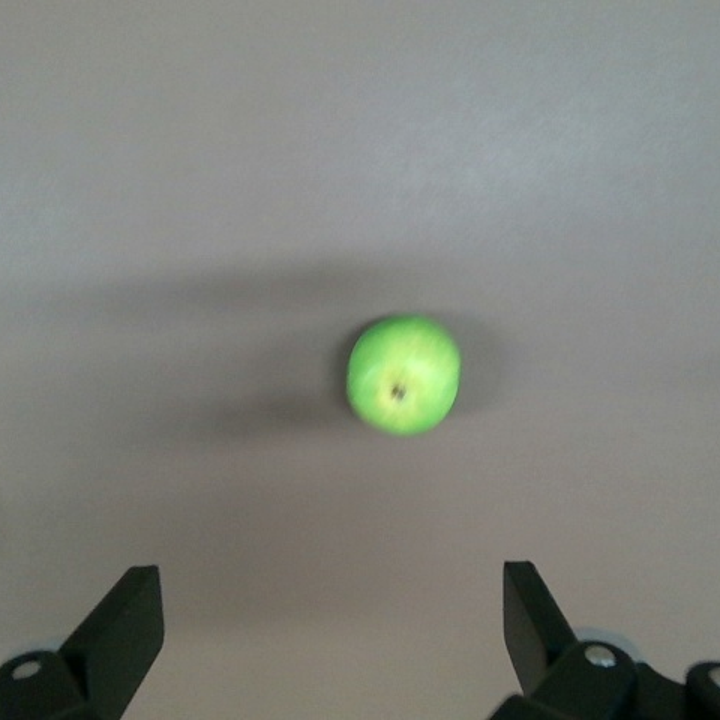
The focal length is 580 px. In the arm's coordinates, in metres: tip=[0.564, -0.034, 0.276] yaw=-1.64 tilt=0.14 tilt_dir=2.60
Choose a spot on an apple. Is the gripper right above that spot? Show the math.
Apple: pixel (405, 359)
Where the gripper would land: (372, 374)
Gap right in the picture: about 0.021 m
Gap up in the picture: about 0.010 m
Picture right, in the arm's axes = (cos(yaw), sin(yaw)) = (cos(-1.64), sin(-1.64)) = (-0.069, -0.998)
Picture up, in the arm's axes = (-sin(yaw), cos(yaw)) = (0.998, -0.069)
Move = gap right * picture right + gap up * picture up = 0.021 * (-0.069, -0.998) + 0.010 * (0.998, -0.069) = (0.009, -0.022) m
Goal = tip + move = (0.564, -0.034) + (0.009, -0.022) = (0.573, -0.056) m
Length of the move = sqrt(0.009^2 + (-0.022)^2) = 0.024 m
Lined up (within 0.02 m)? 0.024 >= 0.02, so no
